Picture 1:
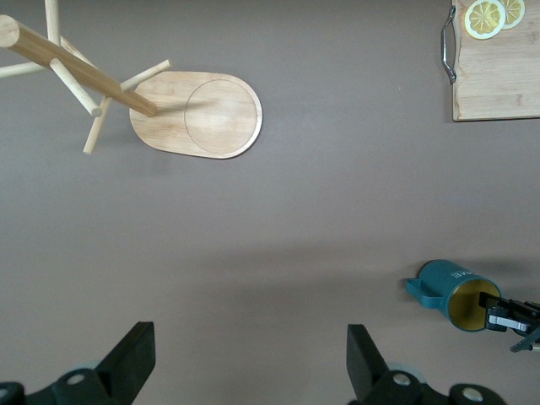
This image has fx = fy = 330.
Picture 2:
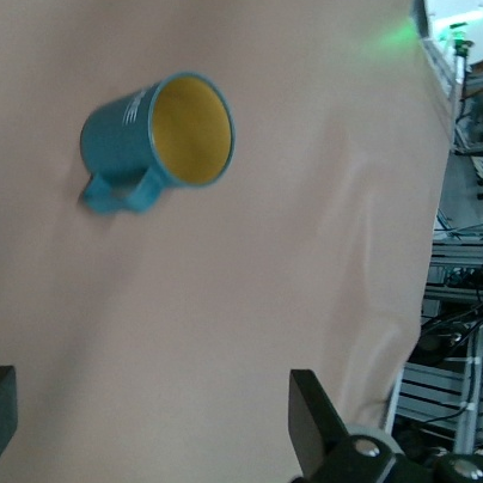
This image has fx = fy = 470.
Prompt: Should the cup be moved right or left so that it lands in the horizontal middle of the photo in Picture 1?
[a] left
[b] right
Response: a

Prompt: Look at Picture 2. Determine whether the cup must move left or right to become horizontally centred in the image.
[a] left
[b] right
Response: b

